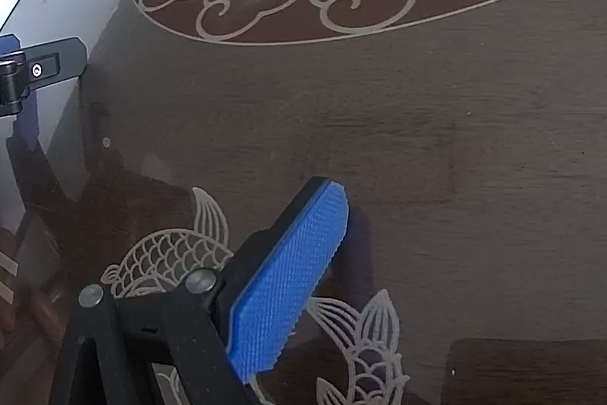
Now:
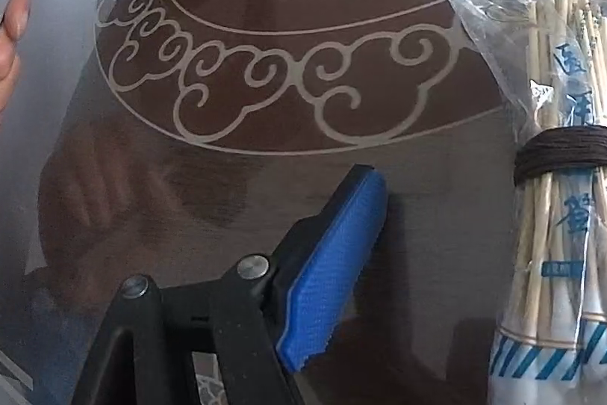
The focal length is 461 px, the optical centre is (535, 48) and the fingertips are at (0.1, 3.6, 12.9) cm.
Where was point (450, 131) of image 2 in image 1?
[433, 22]
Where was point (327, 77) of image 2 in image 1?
out of view
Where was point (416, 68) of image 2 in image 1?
out of view
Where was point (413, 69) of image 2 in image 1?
out of view
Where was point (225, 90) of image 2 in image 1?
[244, 2]
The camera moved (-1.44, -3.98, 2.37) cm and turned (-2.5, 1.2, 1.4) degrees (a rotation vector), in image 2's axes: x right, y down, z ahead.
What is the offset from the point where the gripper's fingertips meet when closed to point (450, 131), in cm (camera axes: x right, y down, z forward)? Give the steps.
Same point in image 1: (433, 22)
Lens distortion: small
Corrected for the turn = (433, 22) rotated by (2.5, -1.2, -1.4) degrees = (422, 4)
Disparity in y = 4 - 131 = -127 px
Pixels from centre = 4 - 48 = -44 px
Depth = (focal length * move down - pixels from centre * move ahead) / disparity = (461 * (-3.98) - (-44) * 2.37) / (-127) = (-1834.78 - (-104.28)) / (-127) = -1730.5 / (-127) = 13.6 cm
Right of the camera = (x - centre x) * depth / focal length = (450 - 535) * 13.6 / 461 = -2.5 cm
Down from the camera = (y - centre y) * depth / focal length = (131 - 48) * 13.6 / 461 = 2.4 cm
Offset = (right, down, depth) - fingertips = (-2.5, 2.4, 13.6) - (0.1, 3.6, 12.9) = (-2.6, -1.2, 0.7) cm
Between the fingers? maybe
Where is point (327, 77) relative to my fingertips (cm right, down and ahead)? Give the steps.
Same point in image 1: out of view, so can't triangulate
Estimated depth ≈ 14.5 cm
Right of the camera ≈ -7.1 cm
Down from the camera ≈ 1.0 cm
Offset = (right, down, depth) - fingertips = (-7.1, 1.0, 14.5) - (0.1, 3.6, 12.9) = (-7.2, -2.6, 1.6) cm
Between the fingers? no
